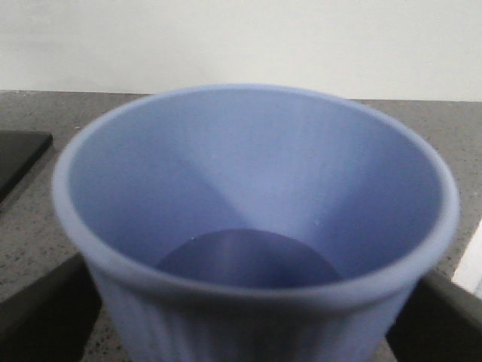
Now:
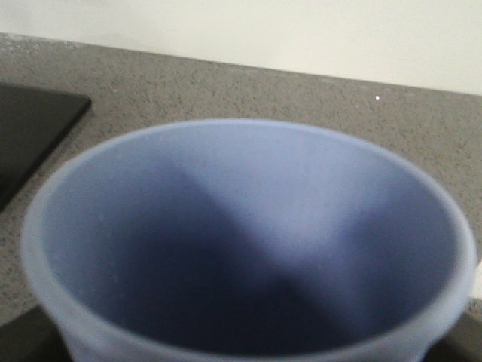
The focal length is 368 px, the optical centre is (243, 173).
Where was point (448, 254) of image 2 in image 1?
on the gripper
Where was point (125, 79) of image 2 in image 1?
[86, 117]
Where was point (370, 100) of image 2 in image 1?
hidden
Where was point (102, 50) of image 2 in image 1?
[57, 95]
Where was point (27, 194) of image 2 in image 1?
out of view
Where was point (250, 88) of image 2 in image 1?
hidden
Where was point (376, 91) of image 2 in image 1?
hidden
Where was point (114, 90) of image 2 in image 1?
[76, 127]
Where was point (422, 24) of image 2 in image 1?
[367, 40]
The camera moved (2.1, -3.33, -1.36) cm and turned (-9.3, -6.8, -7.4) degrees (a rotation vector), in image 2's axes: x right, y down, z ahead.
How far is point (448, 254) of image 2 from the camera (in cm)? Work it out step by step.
In image 1: it moves with the camera, so can't triangulate
Depth ≈ 7.6 cm
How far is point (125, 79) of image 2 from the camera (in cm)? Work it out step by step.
In image 1: (86, 117)
Lens distortion: small
Without the rotation = (86, 117) rotated by (9.3, 6.8, 7.4) degrees = (142, 40)
Parallax in y = 40 - 79 = -39 px
Pixels from centre = 40 - 173 = -133 px
Depth = (focal length × move down - pixels from centre × move ahead) / parallax = (368 × (-3.33) - (-133) × (-1.36)) / (-39) = (-1225.44 - 180.88) / (-39) = -1406.32 / (-39) = 36.1 cm
